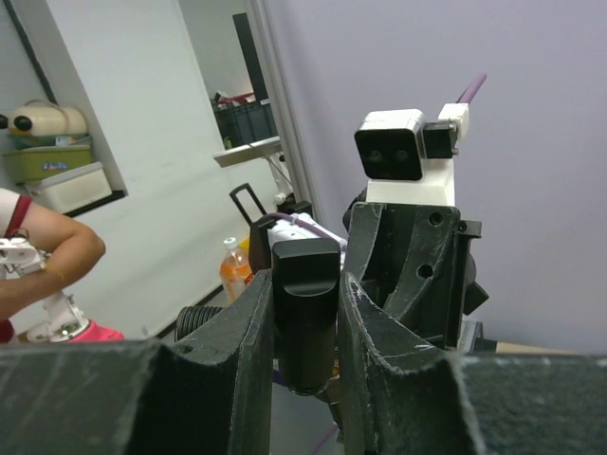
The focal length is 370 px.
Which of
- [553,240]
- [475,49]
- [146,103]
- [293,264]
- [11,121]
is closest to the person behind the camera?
[293,264]

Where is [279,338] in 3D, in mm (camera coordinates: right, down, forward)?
(-12, 40, 141)

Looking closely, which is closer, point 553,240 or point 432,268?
point 432,268

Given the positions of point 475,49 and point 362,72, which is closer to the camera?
point 475,49

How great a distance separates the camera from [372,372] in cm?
6.0

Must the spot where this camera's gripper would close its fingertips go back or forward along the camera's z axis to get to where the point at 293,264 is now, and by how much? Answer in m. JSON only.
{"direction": "back", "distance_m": 0.019}

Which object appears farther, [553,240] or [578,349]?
[553,240]

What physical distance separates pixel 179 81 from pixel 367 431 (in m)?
2.864

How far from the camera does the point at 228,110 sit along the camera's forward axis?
2.953 meters

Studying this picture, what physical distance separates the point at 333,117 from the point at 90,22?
213.4 cm

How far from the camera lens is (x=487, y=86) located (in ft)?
1.741

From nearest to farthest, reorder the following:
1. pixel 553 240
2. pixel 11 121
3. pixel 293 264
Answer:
1. pixel 293 264
2. pixel 553 240
3. pixel 11 121

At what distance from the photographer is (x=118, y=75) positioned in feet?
7.225

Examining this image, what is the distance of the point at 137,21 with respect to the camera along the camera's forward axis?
2.299 meters

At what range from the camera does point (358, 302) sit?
0.105 m

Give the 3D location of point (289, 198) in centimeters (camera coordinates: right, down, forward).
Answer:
(-9.2, -15.0, 161.2)

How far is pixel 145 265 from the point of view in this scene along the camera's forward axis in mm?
2362

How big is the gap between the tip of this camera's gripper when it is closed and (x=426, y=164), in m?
0.135

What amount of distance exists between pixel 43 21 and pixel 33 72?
0.907 feet

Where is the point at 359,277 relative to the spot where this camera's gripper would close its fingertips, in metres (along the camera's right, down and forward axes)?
(0.030, 0.008, 0.069)

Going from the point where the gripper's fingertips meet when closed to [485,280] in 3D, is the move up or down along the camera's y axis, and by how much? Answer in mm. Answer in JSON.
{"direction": "down", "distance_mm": 65}

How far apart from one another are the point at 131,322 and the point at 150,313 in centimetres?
13.3

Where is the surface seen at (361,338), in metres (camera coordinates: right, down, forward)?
(0.011, 0.023, 0.080)

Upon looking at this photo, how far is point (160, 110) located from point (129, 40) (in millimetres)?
433

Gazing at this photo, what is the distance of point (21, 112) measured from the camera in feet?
6.064

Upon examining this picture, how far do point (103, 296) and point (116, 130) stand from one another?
3.222 feet

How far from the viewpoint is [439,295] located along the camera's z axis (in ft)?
0.709
